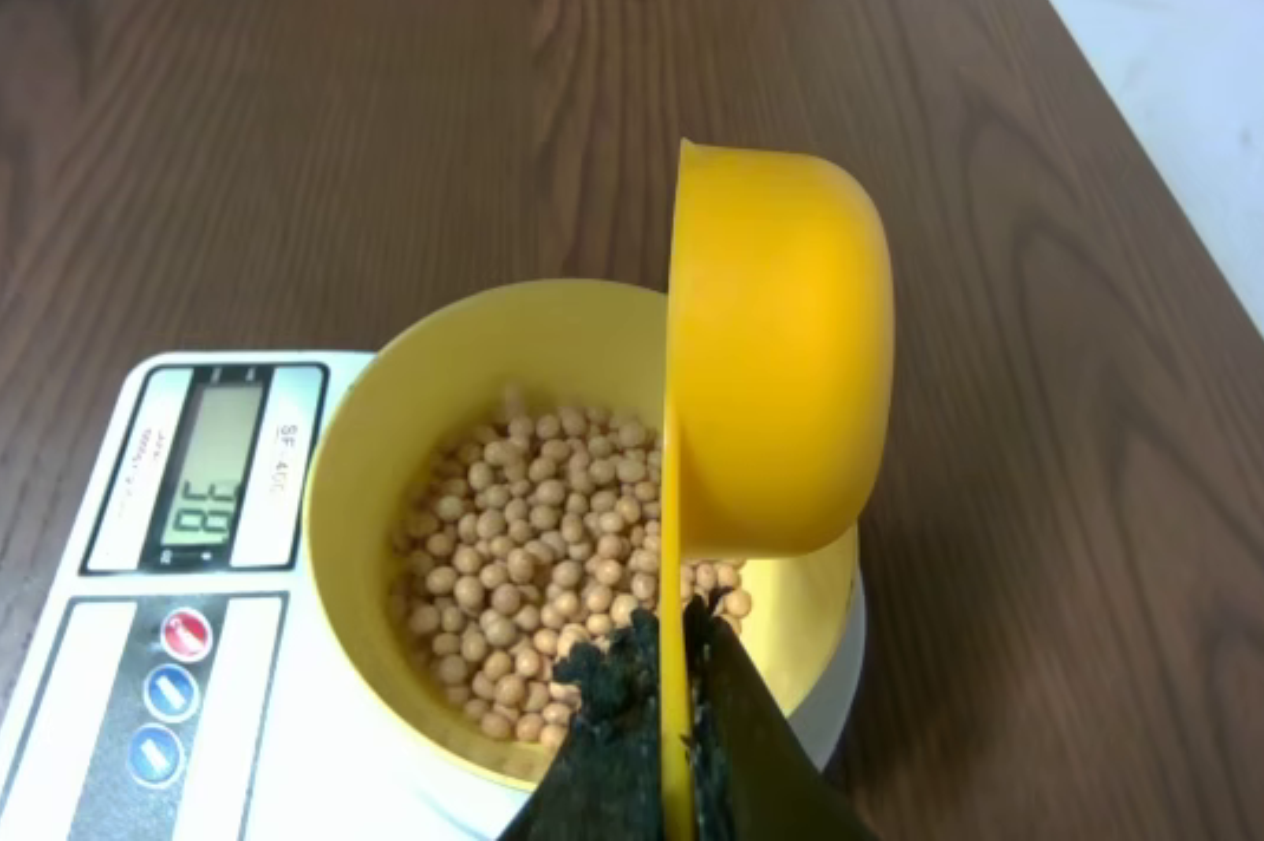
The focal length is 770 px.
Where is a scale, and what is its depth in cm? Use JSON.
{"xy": [197, 726], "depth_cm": 18.4}
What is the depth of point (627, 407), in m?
0.221
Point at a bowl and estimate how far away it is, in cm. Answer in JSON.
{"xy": [554, 336], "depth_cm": 20.4}
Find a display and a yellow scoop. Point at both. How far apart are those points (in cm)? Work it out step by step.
Display: pixel (213, 466), depth ≈ 22.0 cm
Yellow scoop: pixel (780, 277), depth ≈ 10.1 cm
Offset in the image plane ≈ 14.7 cm
Depth offset = 22.0 − 10.1 = 11.9 cm
Total distance = √(offset in the image plane² + depth offset²) = √(14.7² + 11.9²) = 18.9 cm
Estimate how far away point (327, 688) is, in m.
0.191
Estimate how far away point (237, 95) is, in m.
0.324
